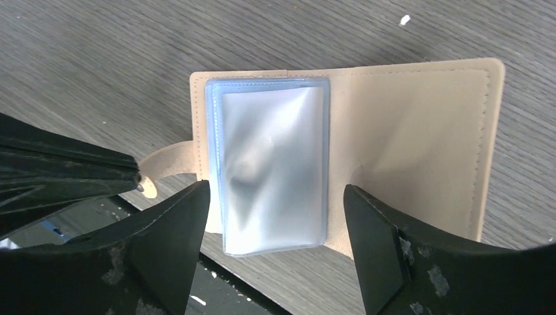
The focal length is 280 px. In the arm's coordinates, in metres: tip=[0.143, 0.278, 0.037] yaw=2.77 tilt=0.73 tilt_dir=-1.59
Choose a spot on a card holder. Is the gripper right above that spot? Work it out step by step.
Card holder: pixel (414, 111)
Spot straight below the gripper: (277, 187)
Offset right in the image ≈ 0.064 m
Offset up in the image ≈ 0.042 m
Image right, in the arm's axes = (cos(yaw), sin(yaw)) = (cos(2.77), sin(2.77)) = (-0.932, 0.363)
Image up, in the arm's axes = (-sin(yaw), cos(yaw)) = (-0.363, -0.932)
Move = offset right · image right + offset up · image up = 0.064 · (-0.932, 0.363) + 0.042 · (-0.363, -0.932) = (-0.075, -0.016) m
Goal = tip + move = (0.143, 0.278) + (-0.075, -0.016) = (0.068, 0.262) m
Length of the move = √((-0.075)² + (-0.016)²) = 0.077 m
Lined up (within 0.02 m)? 0.077 ≥ 0.02, so no
